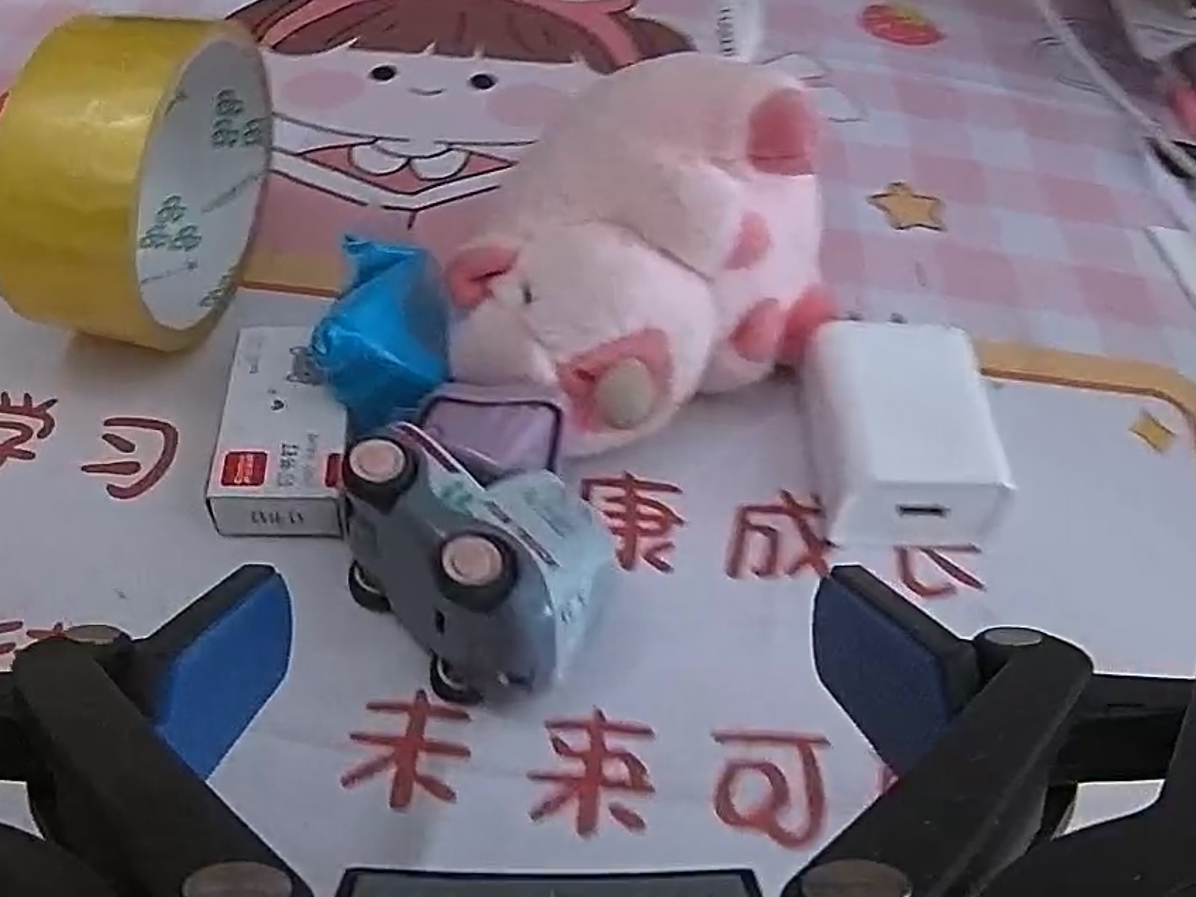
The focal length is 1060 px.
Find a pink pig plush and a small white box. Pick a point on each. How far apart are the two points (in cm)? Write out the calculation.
Pink pig plush: at (641, 270), depth ≈ 22.1 cm
Small white box: at (907, 454), depth ≈ 22.4 cm
Difference across the image ≈ 7.3 cm
Depth difference = 22.4 - 22.1 = 0.3 cm
Straight-line distance = √(difference across the image² + depth difference²) = √(7.3² + 0.3²) = 7.3 cm
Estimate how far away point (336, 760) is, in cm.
19.4
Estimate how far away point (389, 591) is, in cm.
20.6
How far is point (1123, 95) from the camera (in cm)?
39.9
